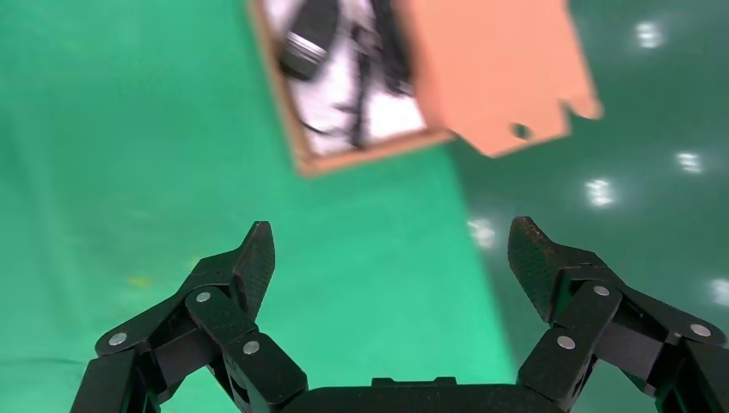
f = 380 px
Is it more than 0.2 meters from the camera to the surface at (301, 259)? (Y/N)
Y
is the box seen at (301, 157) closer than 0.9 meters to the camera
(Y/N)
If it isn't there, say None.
Y
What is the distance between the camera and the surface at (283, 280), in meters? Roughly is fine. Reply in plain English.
Close to 0.39 meters.
